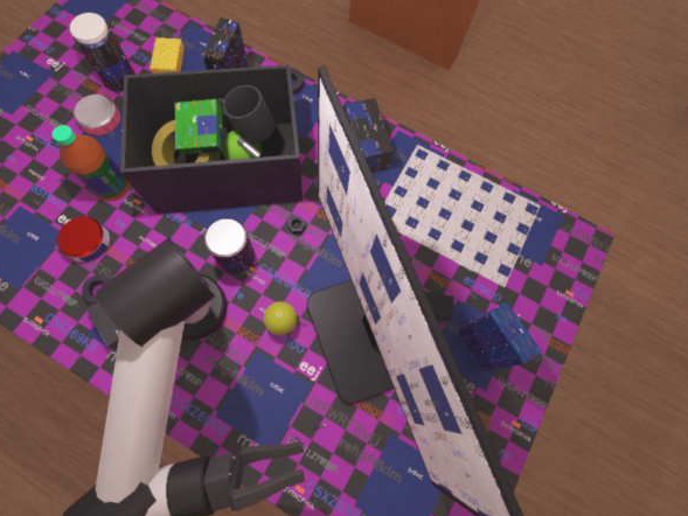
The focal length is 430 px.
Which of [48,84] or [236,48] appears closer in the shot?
[236,48]

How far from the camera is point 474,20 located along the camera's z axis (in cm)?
233.8

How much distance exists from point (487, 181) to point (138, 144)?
0.71 metres

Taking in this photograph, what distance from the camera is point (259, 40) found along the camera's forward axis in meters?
2.21

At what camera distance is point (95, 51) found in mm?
849

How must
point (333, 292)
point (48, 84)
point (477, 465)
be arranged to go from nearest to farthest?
1. point (477, 465)
2. point (333, 292)
3. point (48, 84)

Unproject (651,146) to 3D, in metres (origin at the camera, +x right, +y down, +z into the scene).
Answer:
(1.526, -0.553, 2.139)

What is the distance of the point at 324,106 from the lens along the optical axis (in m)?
0.51

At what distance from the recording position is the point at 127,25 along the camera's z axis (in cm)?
102.1

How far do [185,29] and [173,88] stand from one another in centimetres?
31.9

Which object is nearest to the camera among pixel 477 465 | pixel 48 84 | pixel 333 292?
pixel 477 465

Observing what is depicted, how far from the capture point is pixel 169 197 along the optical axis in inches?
32.03

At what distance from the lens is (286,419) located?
0.76 metres

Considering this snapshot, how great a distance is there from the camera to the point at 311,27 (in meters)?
2.26

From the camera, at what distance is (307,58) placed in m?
2.19

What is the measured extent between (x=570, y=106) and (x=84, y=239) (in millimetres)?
2271

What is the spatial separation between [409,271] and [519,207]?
0.62 meters

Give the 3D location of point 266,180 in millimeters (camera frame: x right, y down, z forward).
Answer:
(-144, -145, 798)

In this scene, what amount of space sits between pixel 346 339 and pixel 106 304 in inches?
17.21

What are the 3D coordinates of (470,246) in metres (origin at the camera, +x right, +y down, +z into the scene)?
(0.262, -0.023, 0.889)

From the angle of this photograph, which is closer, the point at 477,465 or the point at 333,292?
the point at 477,465

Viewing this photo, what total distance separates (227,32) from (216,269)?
17.92 inches
